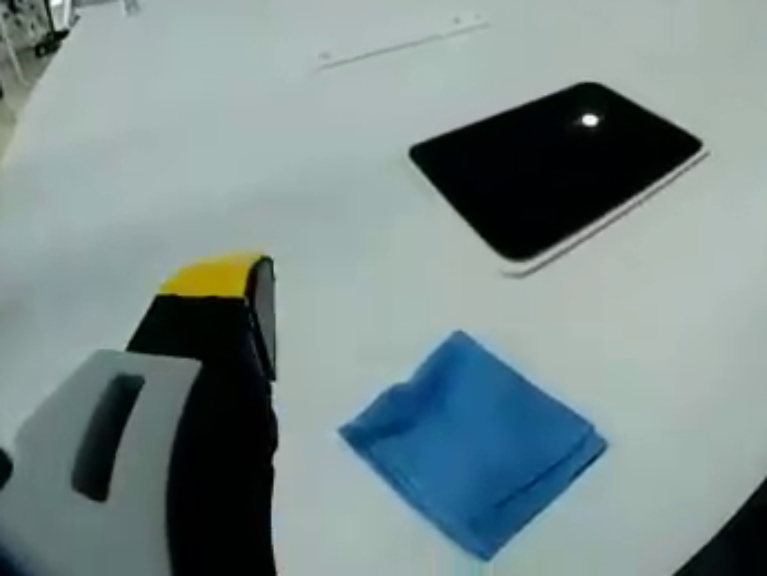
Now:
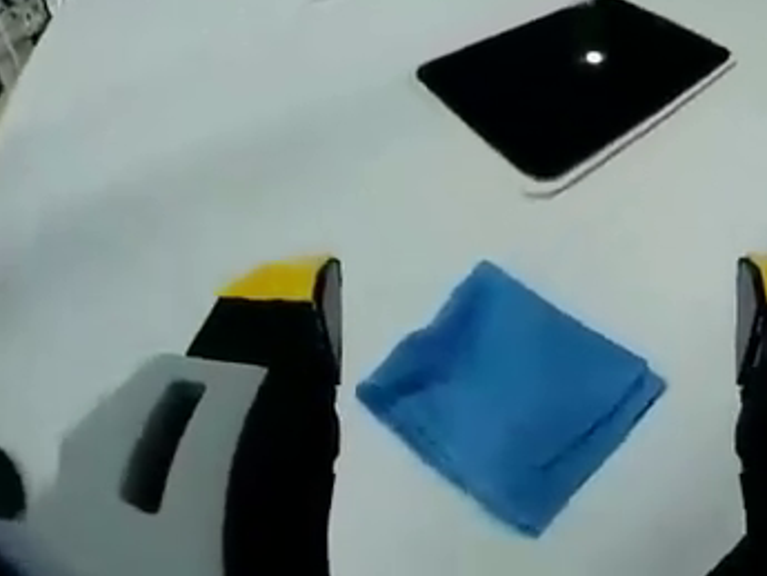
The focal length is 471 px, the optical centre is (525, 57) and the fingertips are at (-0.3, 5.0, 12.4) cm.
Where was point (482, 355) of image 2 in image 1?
[452, 409]
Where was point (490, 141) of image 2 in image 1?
[471, 222]
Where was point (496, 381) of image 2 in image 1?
[462, 431]
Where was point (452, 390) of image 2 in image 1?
[424, 436]
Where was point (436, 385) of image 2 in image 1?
[411, 431]
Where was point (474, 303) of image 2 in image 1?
[447, 365]
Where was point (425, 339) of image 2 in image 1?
[404, 392]
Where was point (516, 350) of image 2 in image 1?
[481, 407]
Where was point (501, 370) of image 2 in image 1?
[467, 422]
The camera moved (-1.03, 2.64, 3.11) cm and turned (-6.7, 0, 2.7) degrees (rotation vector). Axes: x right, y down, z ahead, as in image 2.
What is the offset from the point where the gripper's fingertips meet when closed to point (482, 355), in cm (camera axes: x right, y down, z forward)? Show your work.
Match in image 1: (452, 409)
Lens distortion: too large to triangulate
Depth ~ 16.9 cm
Right of the camera ~ -1.8 cm
Down from the camera ~ 12.6 cm
From the fingertips = (right, down, depth) - fingertips = (-1.8, 12.6, 16.9) - (-0.3, 5.0, 12.4) = (-1.5, 7.6, 4.5) cm
Between the fingers? no
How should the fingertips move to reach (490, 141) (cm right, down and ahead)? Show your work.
Match in image 1: (471, 222)
Lens distortion: too large to triangulate
Depth ~ 30.0 cm
Right of the camera = (x - centre x) * depth / focal length = (490 - 525) * 30.0 / 471 = -2.2 cm
Down from the camera = (y - centre y) * depth / focal length = (141 - 57) * 30.0 / 471 = 5.4 cm
From the fingertips = (right, down, depth) - fingertips = (-2.2, 5.4, 30.0) - (-0.3, 5.0, 12.4) = (-1.9, 0.4, 17.6) cm
Between the fingers? no
